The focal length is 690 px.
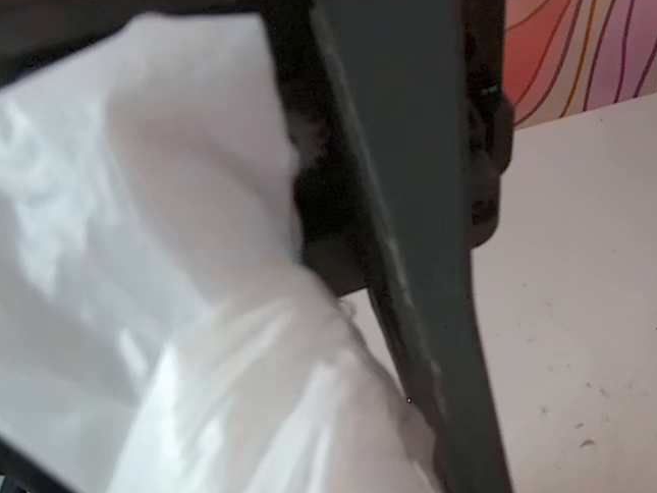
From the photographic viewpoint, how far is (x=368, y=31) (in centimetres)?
9.7

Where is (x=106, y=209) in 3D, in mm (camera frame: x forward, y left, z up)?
(66, 18, 2)

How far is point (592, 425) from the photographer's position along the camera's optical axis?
37.9cm

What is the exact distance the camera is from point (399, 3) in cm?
9.8

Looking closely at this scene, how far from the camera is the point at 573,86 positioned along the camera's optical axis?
0.632m

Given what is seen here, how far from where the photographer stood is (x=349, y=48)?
9.6cm

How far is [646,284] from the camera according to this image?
1.417 feet

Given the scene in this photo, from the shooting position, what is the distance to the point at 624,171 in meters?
0.511

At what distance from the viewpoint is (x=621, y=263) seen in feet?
1.481

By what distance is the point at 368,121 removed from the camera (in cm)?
9.3

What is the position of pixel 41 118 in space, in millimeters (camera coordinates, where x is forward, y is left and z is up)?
(69, 24, 10)
